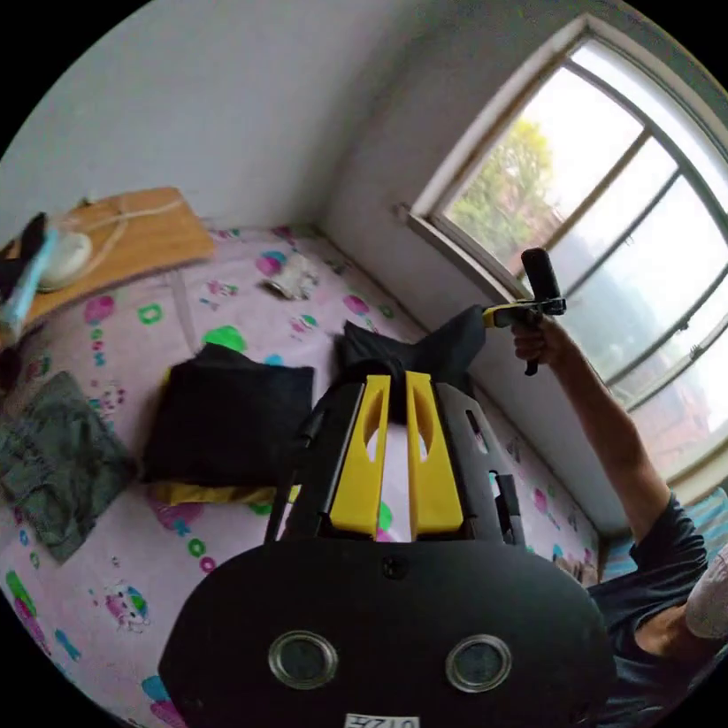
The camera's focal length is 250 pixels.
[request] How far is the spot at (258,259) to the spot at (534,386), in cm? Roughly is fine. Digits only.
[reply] 155
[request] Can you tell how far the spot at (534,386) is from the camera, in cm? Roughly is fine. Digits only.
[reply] 108
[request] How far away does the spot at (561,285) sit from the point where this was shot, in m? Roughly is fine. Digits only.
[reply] 1.02
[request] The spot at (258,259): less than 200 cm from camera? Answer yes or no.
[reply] yes
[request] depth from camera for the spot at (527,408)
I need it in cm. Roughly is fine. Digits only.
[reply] 114
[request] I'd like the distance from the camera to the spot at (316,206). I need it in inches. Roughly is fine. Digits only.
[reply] 57
